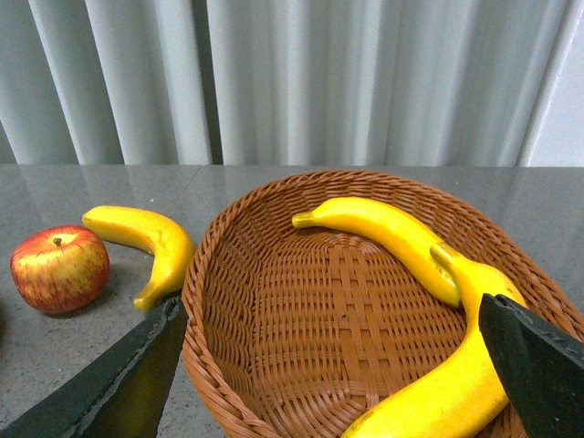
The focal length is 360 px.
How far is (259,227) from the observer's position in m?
0.373

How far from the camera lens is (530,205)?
1.649 ft

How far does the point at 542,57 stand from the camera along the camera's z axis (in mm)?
553

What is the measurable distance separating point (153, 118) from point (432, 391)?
60.4 cm

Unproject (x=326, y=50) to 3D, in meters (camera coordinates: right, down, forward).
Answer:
(0.053, -0.270, 0.565)

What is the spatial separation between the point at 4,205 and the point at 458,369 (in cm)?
58.8

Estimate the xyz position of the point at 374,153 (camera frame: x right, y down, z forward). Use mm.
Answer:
(146, -124, 645)

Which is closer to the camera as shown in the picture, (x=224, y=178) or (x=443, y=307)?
(x=443, y=307)

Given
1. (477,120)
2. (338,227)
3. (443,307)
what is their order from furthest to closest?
(477,120) > (338,227) > (443,307)

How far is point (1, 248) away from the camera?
16.07 inches

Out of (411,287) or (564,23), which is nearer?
(411,287)

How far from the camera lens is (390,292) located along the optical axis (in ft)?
1.063

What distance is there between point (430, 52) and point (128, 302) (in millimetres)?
551

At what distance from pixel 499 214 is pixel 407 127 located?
228mm

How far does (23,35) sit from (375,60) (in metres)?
0.540

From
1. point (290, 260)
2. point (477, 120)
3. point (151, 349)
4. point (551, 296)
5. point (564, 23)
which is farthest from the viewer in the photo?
point (477, 120)

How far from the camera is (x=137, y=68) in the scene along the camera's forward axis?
0.579 metres

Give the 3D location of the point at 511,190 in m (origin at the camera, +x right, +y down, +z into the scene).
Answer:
(0.334, -0.051, 0.549)

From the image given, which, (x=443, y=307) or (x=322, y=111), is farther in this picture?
(x=322, y=111)

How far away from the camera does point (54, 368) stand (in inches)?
10.57

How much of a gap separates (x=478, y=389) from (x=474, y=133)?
1.827 ft

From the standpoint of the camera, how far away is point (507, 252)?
0.289 meters

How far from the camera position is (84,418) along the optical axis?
61 mm
